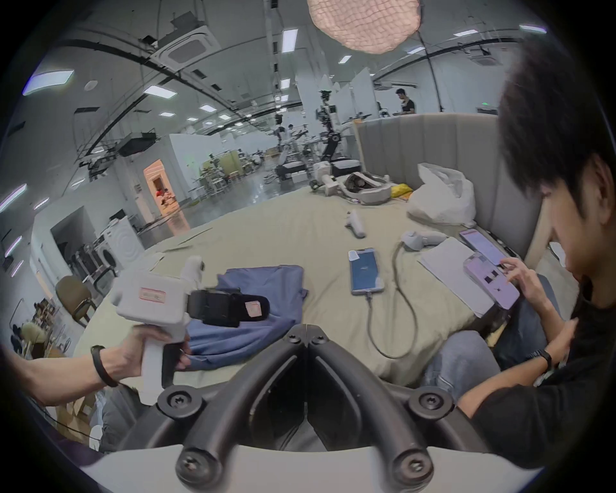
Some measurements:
Q: What's the depth to point (155, 260)? Measure in meters. Number only.
A: 0.82
Q: How far is point (414, 237) from me, looking through this camera? Measure in meters. Number only.
A: 0.44
Q: Can you tell me which is farther away, point (346, 284) or point (194, 104)?
A: point (194, 104)
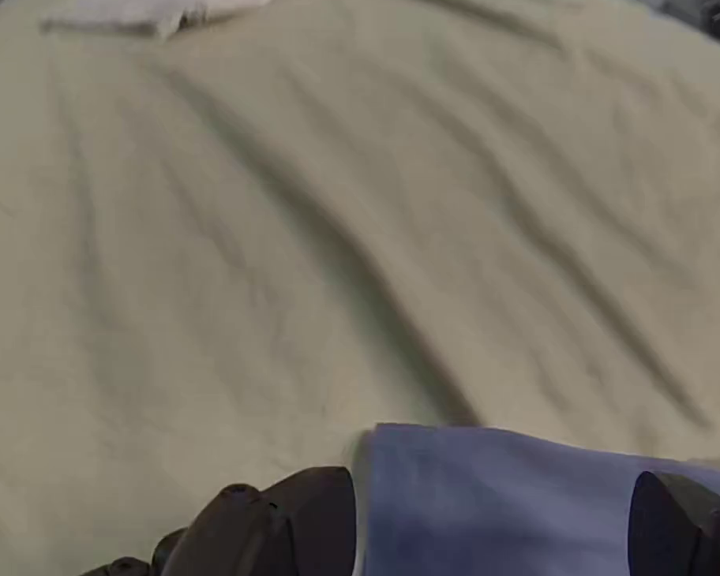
Q: What's the depth to point (328, 239)? Measure in meters. Number only.
A: 0.21
Q: How far is point (322, 536) from me, looking through this camera? Measure in meters. Number only.
A: 0.09
Q: Can you tell me which is farther away, point (627, 146) or point (135, 179)?
A: point (627, 146)
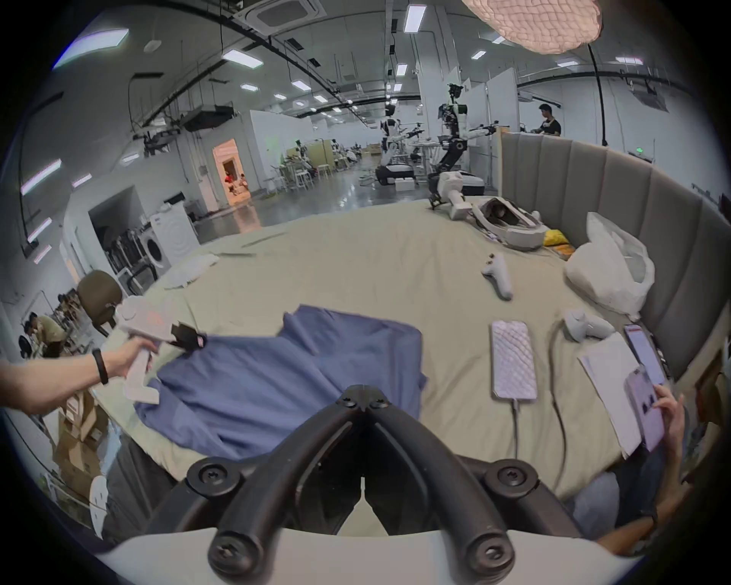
Q: What's the depth to point (402, 269)? Measure in meters. Number only.
A: 0.53
Q: How far is point (463, 128) from me, looking through this camera? Measure in meters. Number only.
A: 1.80
Q: Can you tell me which is farther away, point (318, 356) or point (305, 149)?
A: point (305, 149)
